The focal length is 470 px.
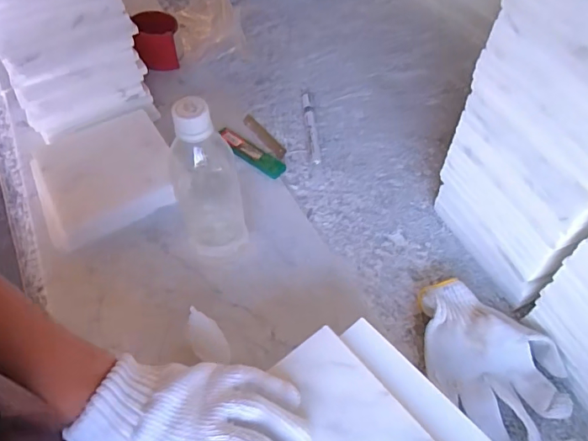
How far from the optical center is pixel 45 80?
1.865 feet

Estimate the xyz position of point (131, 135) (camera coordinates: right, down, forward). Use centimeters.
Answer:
(-21.3, -11.1, 61.2)

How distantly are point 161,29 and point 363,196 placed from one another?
404mm

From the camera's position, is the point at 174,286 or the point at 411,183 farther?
the point at 411,183

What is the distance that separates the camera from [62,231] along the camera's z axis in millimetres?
525

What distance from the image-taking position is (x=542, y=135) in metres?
0.385

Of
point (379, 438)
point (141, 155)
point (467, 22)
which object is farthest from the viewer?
point (467, 22)

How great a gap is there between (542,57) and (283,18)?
0.586 m

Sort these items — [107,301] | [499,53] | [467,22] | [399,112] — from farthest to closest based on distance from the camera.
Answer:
[467,22] → [399,112] → [107,301] → [499,53]

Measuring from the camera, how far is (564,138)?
36.3 centimetres

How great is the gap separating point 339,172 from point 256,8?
1.374 feet

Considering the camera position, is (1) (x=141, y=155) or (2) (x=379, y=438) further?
(1) (x=141, y=155)

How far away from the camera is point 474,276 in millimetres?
530

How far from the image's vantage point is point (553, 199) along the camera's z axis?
0.396 metres

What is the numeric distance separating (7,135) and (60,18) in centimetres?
23.7

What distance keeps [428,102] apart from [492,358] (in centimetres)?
41.2

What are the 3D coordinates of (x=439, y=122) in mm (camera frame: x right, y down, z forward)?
(213, -143, 688)

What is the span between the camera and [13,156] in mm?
643

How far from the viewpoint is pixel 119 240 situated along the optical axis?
540 mm

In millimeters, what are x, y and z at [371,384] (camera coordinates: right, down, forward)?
(61, 129, 370)

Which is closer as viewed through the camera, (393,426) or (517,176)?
(393,426)

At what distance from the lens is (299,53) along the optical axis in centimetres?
78.7

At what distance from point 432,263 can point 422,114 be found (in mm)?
264
